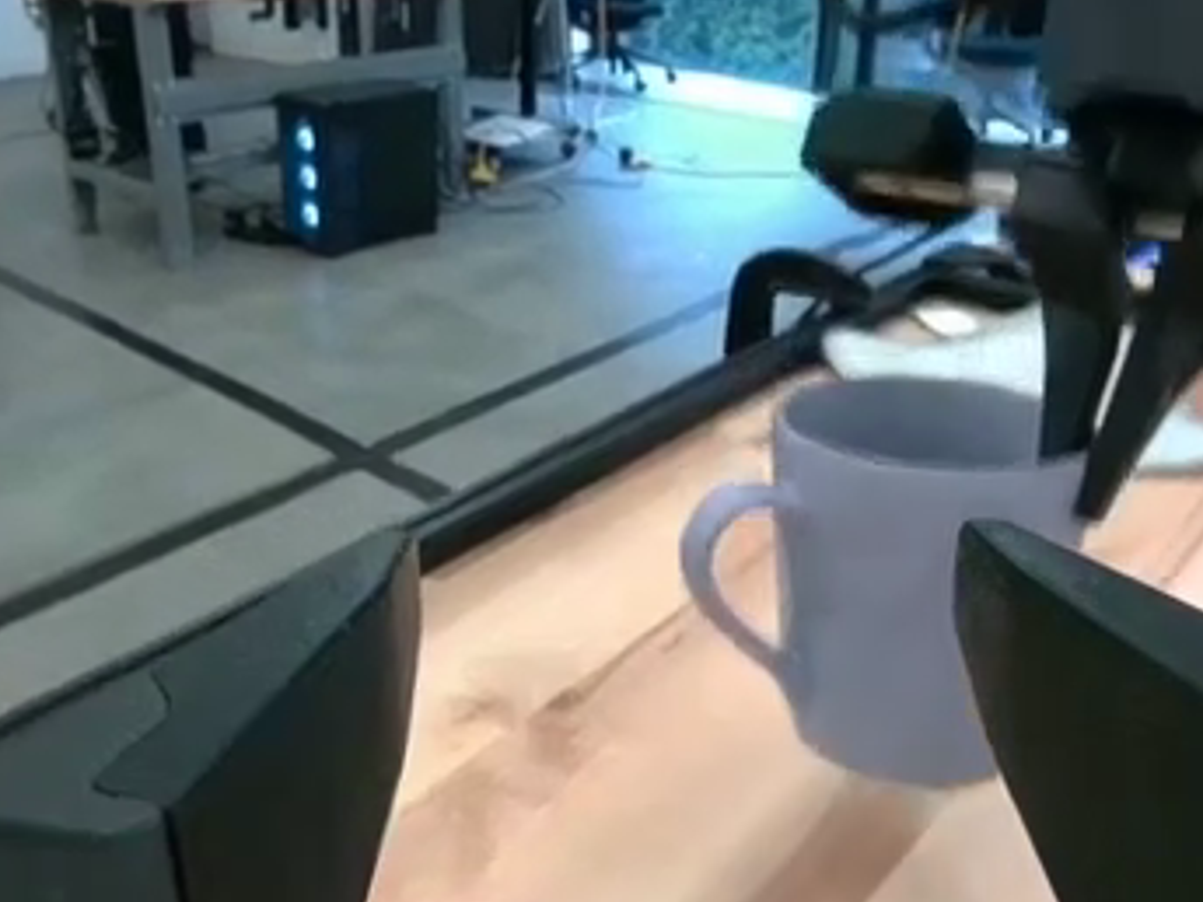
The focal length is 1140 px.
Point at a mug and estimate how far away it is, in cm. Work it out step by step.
Pixel: (883, 721)
Endpoints: (806, 743), (937, 381)
Size in pixels = √((937 − 806)² + (743 − 381)²) = 385 px
Real size ≈ 11.2 cm
Depth = focal length × real size / size in pixels = 1140 × 11.2 / 385 = 33.2 cm
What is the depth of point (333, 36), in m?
3.718
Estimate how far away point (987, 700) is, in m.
0.099
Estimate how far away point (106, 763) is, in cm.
6.2
